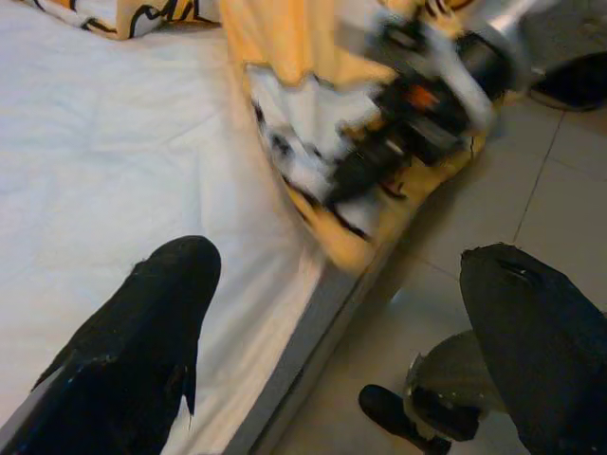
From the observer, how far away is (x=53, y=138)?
12.30 inches

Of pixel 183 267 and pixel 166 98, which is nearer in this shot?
pixel 183 267

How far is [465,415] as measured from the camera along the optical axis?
1.479ft

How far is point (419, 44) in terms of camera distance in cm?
21.1

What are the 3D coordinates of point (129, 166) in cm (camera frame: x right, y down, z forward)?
(-13.7, -5.0, 30.1)

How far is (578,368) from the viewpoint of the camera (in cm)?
6.1

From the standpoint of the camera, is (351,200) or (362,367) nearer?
(351,200)

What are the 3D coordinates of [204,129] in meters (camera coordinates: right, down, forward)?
(-0.085, -0.085, 0.325)

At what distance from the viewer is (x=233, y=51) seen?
36.1 cm

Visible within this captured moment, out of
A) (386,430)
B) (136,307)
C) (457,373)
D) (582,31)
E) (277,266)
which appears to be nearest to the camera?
(136,307)

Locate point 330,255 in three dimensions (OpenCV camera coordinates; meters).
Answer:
(0.018, 0.018, 0.284)

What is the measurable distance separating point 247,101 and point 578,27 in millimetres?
240

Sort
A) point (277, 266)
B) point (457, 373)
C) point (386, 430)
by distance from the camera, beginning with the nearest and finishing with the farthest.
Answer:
point (277, 266)
point (457, 373)
point (386, 430)

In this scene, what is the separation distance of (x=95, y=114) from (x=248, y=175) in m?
0.15

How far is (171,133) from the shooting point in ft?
1.05

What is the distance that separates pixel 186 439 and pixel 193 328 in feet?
0.64

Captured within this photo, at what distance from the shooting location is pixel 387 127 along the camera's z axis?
25.1 centimetres

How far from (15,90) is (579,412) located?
0.44 m

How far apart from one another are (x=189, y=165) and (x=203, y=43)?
159 mm

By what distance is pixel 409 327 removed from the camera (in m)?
0.87

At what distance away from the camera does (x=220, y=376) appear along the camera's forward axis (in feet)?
0.84

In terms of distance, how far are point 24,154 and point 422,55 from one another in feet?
0.99
